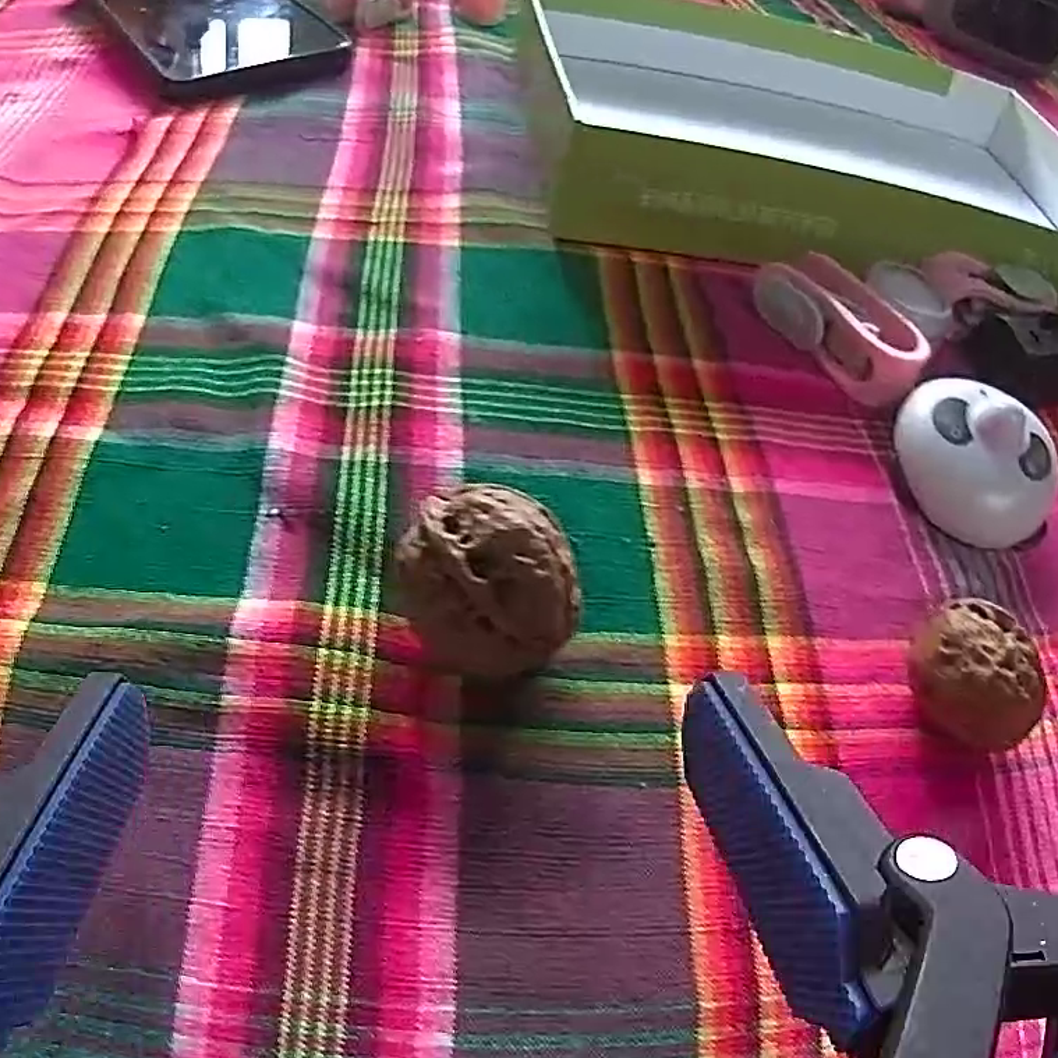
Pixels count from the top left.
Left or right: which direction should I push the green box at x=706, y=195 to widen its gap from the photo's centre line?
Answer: right
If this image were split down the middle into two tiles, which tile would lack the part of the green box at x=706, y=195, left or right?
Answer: left
